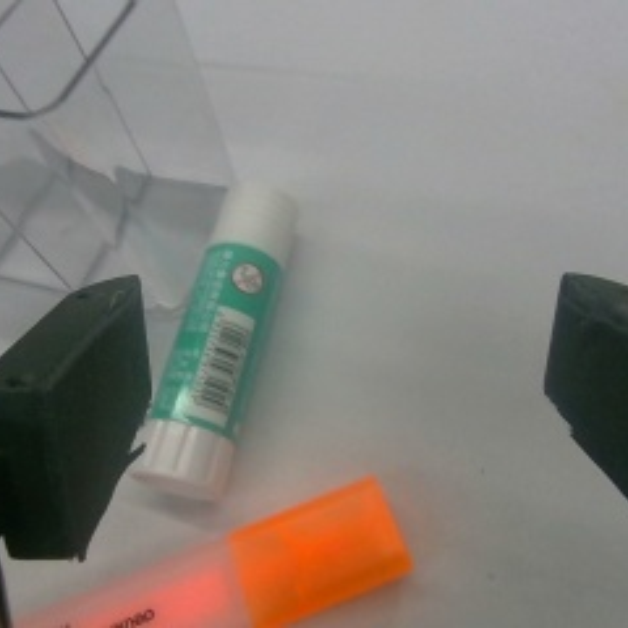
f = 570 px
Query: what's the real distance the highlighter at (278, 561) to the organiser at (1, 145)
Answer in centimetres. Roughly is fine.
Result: About 11 cm.
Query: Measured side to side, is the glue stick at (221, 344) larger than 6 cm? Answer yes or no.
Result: No.
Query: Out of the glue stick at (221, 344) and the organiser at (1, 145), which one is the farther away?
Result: The glue stick.
